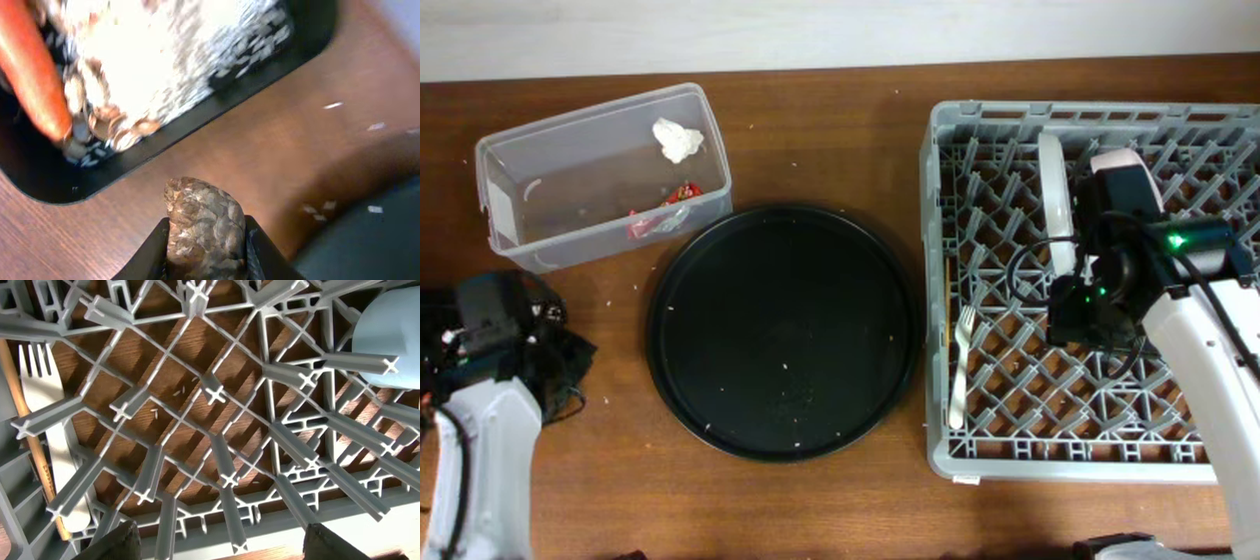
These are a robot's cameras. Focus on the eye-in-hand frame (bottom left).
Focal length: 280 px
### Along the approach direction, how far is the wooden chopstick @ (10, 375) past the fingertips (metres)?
0.131 m from the fingertips.

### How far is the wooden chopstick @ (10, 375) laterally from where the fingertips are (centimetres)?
15.7 cm to the left to line up with the wooden chopstick @ (10, 375).

